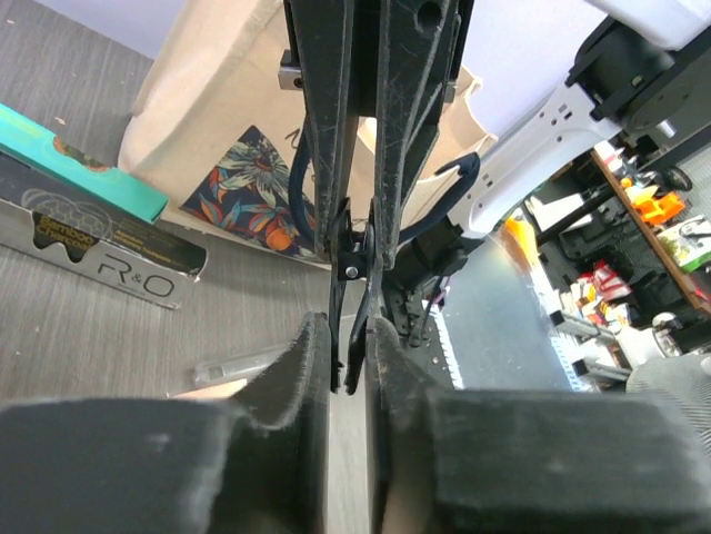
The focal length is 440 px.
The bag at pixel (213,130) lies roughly 296mm from the fingertips.
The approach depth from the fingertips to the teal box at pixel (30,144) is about 223mm.
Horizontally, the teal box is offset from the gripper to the left.
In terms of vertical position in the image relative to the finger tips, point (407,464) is further down.
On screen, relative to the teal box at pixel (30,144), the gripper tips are lower.
